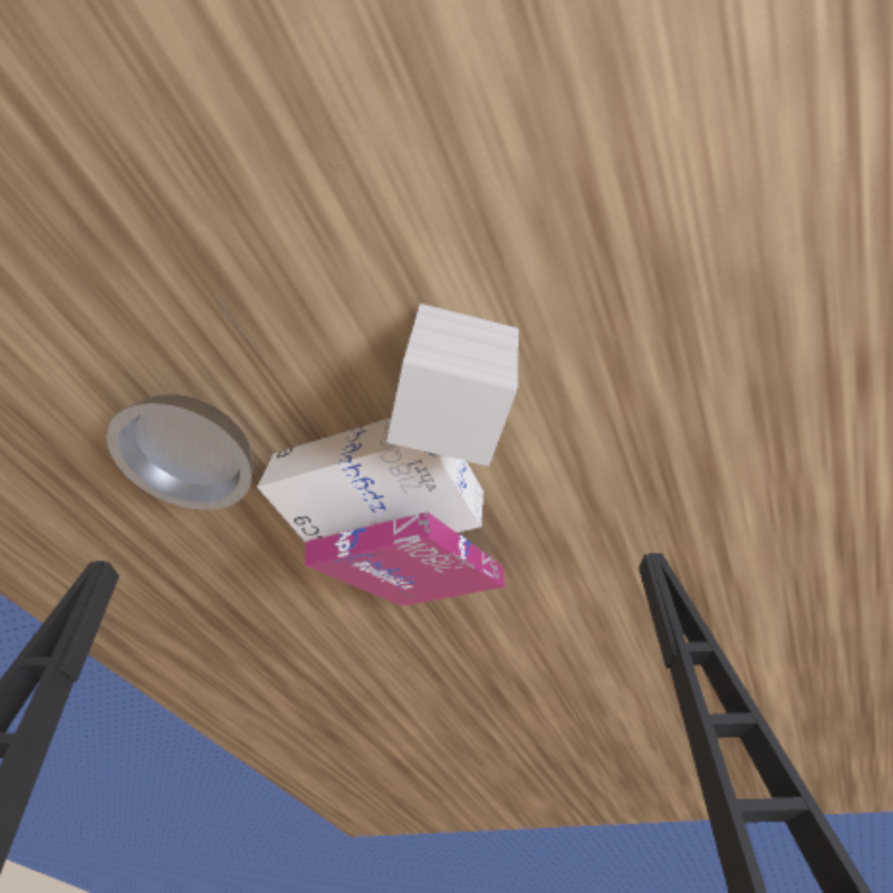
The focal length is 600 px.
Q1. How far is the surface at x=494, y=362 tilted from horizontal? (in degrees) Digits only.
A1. 90

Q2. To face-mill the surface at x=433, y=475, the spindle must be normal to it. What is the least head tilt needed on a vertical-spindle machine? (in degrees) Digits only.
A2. 0

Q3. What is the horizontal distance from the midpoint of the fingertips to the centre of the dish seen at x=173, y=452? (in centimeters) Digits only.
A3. 13

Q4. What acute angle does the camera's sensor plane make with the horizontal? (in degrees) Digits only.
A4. 42

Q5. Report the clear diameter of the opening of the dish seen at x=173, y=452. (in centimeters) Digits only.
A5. 5

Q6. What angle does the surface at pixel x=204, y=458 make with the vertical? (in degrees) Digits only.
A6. 90

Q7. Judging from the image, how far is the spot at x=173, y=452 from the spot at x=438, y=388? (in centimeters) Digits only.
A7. 14

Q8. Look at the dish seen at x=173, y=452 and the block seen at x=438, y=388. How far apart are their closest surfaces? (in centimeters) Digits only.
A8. 7

